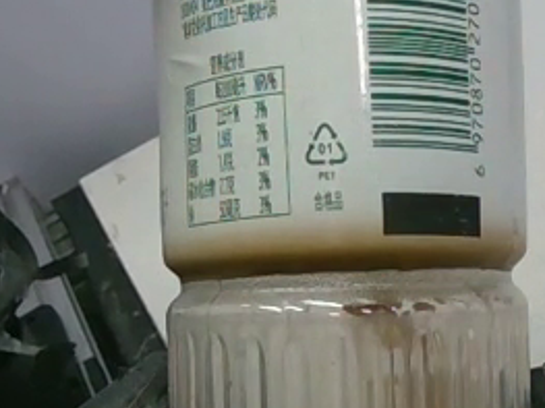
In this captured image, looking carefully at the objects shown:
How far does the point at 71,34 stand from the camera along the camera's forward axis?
71.0cm

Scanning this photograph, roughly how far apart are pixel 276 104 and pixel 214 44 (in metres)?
0.01

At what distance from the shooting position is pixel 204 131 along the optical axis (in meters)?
0.11

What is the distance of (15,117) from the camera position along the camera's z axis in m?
0.72

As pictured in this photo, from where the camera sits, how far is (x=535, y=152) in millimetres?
533

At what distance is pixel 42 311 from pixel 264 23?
0.50 meters

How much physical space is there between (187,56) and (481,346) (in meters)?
0.05

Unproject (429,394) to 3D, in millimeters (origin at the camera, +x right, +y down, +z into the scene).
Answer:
(18, 22, 100)

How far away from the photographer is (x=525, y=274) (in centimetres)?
45.7

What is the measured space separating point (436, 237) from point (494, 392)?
0.066 feet

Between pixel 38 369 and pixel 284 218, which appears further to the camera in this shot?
pixel 38 369

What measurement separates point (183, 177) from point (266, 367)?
26mm

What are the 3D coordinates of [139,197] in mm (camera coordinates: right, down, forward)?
(-93, -4, 664)

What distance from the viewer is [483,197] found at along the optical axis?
10.8cm

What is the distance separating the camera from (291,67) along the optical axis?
0.11 m

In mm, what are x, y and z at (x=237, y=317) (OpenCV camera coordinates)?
(-4, 13, 104)

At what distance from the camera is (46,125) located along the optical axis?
0.73m

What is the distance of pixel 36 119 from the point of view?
2.393 feet

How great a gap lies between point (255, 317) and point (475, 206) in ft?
0.10
